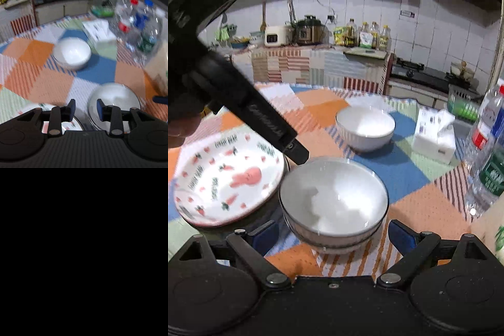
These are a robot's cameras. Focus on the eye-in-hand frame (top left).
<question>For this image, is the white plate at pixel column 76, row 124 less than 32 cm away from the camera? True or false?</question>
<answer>true</answer>
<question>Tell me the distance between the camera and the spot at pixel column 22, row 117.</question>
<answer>approximately 7.8 cm</answer>
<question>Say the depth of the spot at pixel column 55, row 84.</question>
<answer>approximately 32.3 cm</answer>
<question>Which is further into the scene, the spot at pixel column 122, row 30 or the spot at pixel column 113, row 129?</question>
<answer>the spot at pixel column 122, row 30</answer>
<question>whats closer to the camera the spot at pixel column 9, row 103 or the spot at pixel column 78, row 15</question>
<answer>the spot at pixel column 9, row 103</answer>
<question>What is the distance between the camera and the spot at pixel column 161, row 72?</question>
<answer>approximately 26.6 cm</answer>
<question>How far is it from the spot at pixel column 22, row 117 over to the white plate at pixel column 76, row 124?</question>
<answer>approximately 16.7 cm</answer>
